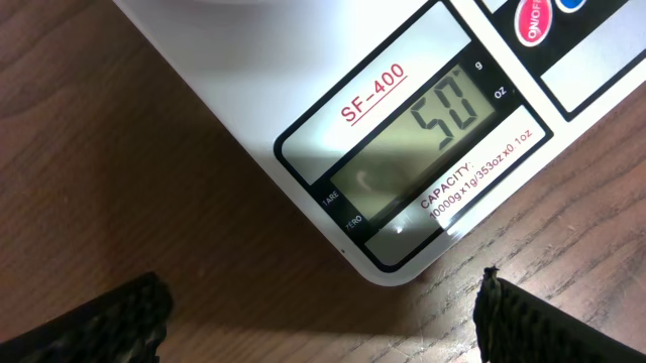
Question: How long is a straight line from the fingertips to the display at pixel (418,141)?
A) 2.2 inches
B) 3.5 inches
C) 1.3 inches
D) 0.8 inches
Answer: A)

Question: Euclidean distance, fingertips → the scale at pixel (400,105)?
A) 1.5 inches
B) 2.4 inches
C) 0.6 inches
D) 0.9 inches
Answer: B)

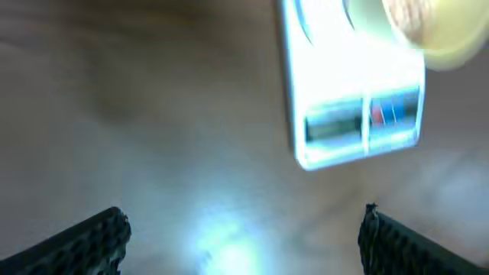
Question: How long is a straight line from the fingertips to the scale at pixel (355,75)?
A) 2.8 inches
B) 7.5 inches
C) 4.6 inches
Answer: B)

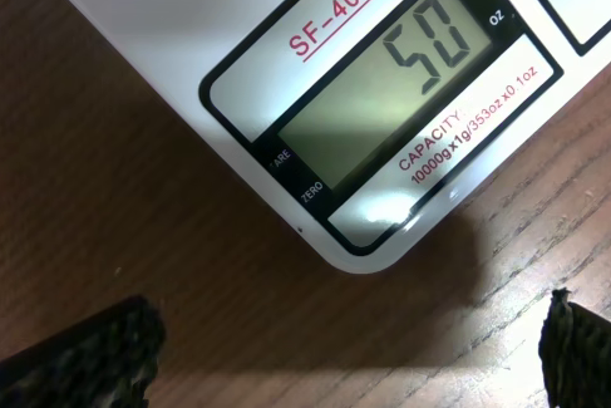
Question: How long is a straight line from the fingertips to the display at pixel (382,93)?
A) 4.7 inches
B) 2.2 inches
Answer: B)

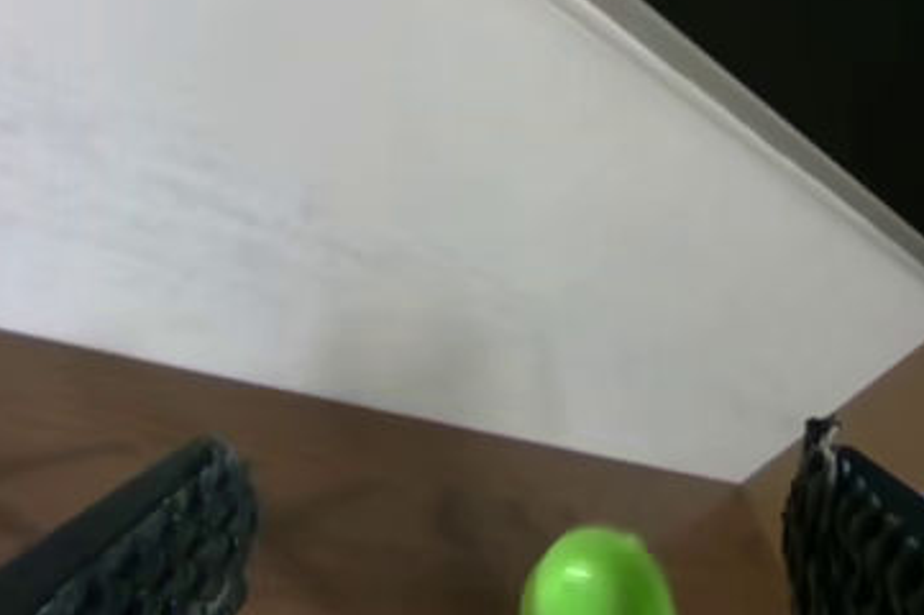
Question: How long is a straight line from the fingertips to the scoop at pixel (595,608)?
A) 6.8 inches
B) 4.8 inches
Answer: A)

